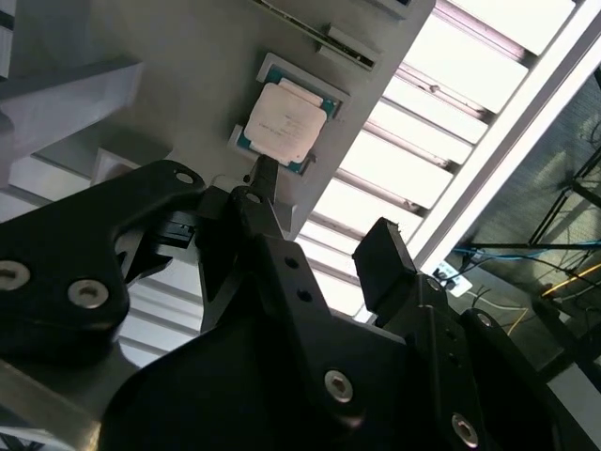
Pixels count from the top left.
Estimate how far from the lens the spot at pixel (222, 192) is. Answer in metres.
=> 0.119 m
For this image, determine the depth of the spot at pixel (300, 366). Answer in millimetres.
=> 63 mm
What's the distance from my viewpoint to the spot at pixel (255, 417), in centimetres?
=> 6.0 cm
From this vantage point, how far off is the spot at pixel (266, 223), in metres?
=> 0.103 m
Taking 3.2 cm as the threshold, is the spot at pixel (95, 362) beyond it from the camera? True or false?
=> true
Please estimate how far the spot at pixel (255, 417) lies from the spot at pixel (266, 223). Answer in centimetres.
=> 5.3 cm
